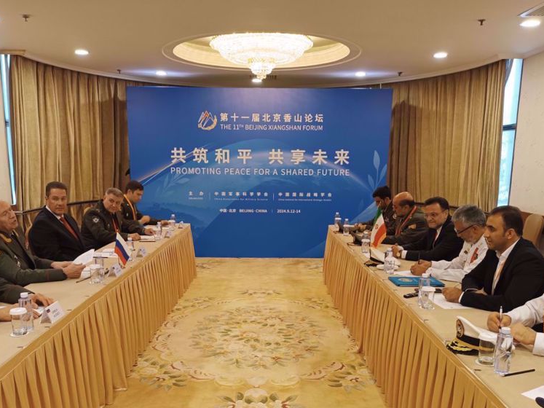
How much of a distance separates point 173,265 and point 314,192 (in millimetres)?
2827

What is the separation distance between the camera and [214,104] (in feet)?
21.1

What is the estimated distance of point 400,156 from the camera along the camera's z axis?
739cm

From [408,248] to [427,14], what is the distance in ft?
7.03

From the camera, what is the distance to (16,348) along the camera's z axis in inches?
67.0

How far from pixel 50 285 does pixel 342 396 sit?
2005 millimetres

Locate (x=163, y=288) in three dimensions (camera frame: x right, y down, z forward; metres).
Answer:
(-1.05, 0.82, 4.03)

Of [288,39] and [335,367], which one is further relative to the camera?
[288,39]

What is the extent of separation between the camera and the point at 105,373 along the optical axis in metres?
2.57

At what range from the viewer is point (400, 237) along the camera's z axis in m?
4.22

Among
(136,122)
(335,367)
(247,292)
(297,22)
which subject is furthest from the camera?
(136,122)

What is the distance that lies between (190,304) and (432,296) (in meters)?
2.88

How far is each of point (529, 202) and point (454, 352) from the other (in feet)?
14.2

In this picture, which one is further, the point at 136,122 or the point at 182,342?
the point at 136,122

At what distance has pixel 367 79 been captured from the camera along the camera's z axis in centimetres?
700

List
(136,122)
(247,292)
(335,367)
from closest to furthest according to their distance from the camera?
(335,367), (247,292), (136,122)

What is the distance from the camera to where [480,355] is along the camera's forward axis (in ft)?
5.52

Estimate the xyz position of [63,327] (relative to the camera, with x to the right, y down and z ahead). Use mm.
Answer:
(-1033, 612, 2060)

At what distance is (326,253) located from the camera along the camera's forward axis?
17.8 ft

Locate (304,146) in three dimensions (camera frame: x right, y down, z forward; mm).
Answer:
(506, -899, 6531)

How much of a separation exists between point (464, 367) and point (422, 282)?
777 millimetres

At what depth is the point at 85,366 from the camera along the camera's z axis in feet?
7.49

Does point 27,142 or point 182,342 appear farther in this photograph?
point 27,142
